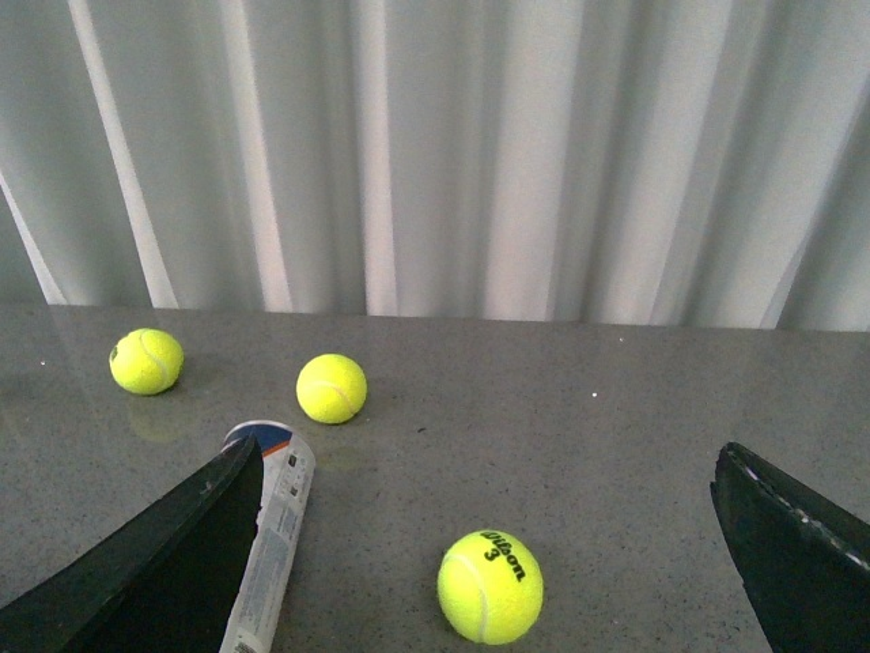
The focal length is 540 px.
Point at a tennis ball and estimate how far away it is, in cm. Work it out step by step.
Position in the image: (490, 587)
Endpoints: (437, 587), (543, 587)
Apparent size = 543 - 437 = 106 px
Physical size ≈ 6.6 cm
Distance from the camera = focal length · physical size / apparent size = 540 · 6.6 / 106 = 33.6 cm
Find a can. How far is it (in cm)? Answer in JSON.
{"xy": [269, 523], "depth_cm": 35.1}
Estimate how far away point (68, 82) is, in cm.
59.3
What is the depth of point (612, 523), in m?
0.44
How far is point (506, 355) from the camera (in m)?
0.65
